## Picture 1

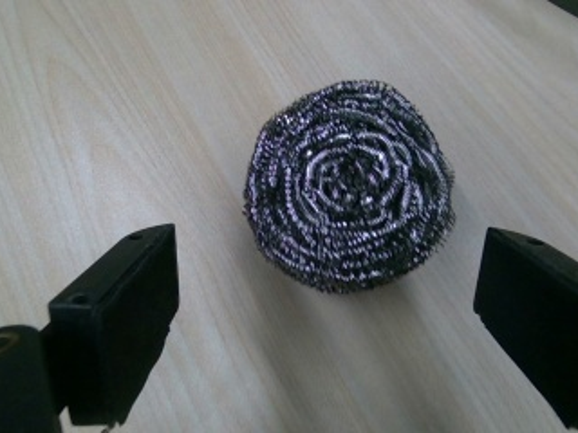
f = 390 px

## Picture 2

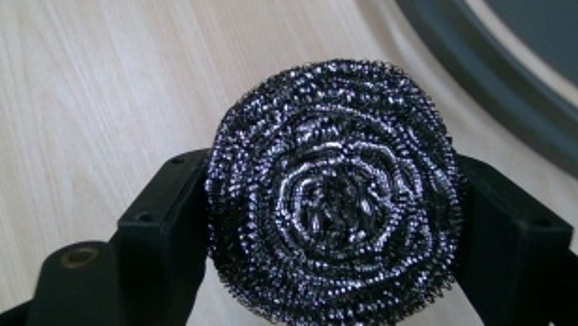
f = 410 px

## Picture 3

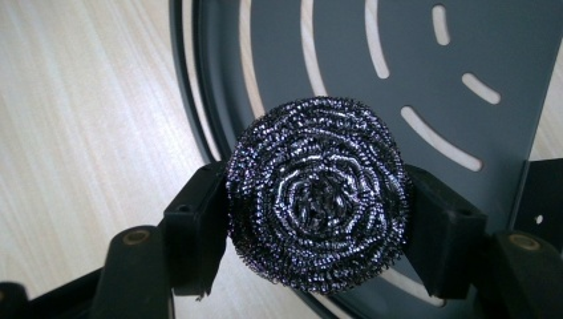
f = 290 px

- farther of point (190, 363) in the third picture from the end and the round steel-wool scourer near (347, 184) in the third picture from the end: Point (190, 363) in the third picture from the end
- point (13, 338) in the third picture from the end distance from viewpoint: 6.0 centimeters
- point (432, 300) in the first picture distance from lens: 13.2 centimeters
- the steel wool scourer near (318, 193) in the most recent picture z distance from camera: 6.8 centimeters
